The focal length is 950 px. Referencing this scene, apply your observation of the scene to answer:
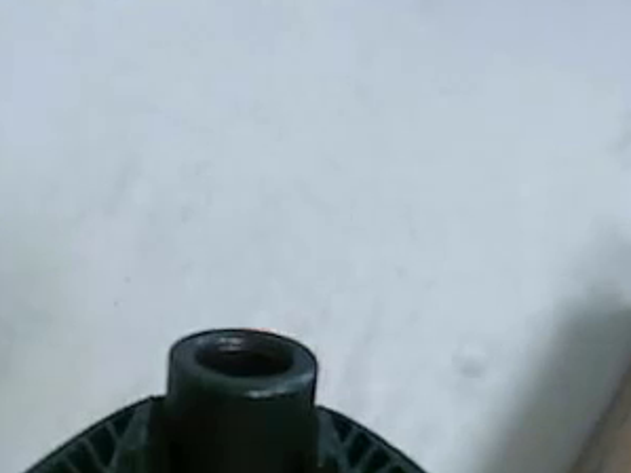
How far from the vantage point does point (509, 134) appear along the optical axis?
0.386m

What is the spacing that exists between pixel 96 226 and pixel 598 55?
0.233 metres

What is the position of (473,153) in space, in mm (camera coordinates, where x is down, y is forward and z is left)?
(-32, 377, -62)

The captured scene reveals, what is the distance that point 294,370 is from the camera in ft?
0.418

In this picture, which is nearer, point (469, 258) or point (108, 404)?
point (108, 404)

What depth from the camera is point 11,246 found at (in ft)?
1.011

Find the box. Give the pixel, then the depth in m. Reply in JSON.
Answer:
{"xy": [629, 427], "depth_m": 0.290}

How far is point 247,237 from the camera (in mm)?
331

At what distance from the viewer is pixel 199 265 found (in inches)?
12.62

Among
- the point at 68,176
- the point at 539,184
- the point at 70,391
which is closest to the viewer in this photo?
the point at 70,391

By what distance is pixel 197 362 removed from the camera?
0.428ft

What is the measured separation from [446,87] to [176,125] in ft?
0.374

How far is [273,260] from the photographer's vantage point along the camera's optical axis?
329mm

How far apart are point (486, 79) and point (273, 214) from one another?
0.119 metres

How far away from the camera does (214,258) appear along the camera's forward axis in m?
0.323

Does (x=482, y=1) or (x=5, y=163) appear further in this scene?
(x=482, y=1)

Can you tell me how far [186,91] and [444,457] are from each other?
0.539 feet

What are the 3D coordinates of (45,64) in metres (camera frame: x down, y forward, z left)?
(-0.064, 0.353, 0.100)
